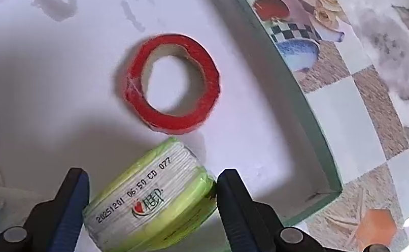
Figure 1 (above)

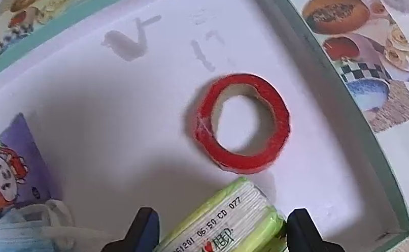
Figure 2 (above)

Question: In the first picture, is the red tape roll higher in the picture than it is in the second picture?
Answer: yes

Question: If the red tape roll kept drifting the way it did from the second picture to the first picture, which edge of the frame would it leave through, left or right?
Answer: left

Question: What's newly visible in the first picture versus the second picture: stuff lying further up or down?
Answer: down

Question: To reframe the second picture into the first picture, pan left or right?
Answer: right

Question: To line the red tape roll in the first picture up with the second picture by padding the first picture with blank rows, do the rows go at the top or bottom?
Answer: top

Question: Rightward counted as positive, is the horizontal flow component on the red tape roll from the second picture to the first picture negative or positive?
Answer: negative

